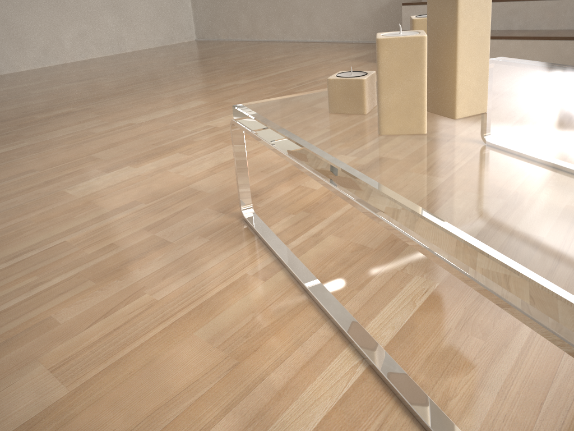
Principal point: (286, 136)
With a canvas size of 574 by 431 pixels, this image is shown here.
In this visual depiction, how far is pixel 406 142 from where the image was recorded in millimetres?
657

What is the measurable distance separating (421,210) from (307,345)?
0.99 ft

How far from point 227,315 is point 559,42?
198cm

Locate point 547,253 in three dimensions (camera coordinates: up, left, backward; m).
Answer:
(-0.09, -0.20, -0.38)

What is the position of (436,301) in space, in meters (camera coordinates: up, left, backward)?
(-0.24, -0.22, -0.73)

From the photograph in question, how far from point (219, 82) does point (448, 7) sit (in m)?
1.94

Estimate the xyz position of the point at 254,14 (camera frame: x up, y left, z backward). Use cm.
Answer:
(105, 28, -422)

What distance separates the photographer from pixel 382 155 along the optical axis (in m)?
0.62

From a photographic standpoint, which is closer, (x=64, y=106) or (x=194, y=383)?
(x=194, y=383)

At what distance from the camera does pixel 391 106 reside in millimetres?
679

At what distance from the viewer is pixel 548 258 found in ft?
1.23

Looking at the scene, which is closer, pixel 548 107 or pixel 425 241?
pixel 425 241

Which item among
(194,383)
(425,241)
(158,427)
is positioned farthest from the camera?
(194,383)

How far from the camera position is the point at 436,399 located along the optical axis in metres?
0.56

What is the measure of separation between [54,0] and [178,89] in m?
1.96

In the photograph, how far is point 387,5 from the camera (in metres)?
3.40

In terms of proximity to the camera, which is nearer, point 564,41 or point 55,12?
point 564,41

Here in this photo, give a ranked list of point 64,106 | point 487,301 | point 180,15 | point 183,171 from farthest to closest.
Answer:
point 180,15
point 64,106
point 183,171
point 487,301

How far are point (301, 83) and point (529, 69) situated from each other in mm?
1396

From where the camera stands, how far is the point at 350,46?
11.3 ft

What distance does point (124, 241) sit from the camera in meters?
0.99

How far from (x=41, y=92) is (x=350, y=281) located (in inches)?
96.8

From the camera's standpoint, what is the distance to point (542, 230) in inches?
16.3
